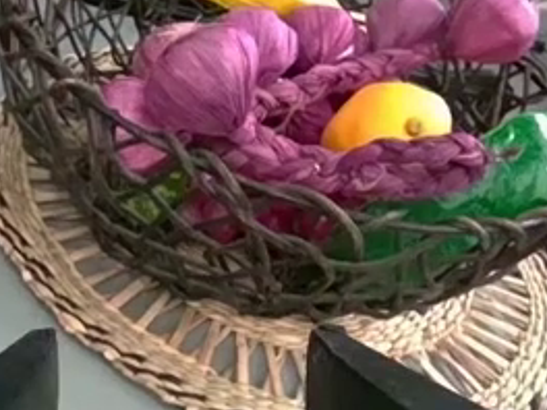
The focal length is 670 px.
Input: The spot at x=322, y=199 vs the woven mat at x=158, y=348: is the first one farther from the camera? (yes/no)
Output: no
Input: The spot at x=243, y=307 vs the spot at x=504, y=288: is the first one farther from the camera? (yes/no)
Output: no
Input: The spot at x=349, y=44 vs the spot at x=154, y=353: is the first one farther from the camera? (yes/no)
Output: yes
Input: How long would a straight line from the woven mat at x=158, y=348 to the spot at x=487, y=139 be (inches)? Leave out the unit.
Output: 6.4
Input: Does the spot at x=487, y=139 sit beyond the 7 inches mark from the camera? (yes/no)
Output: yes
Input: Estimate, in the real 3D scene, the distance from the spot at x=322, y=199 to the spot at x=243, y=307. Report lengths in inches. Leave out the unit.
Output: 4.2
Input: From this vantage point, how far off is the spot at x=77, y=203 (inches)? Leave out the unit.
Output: 11.7
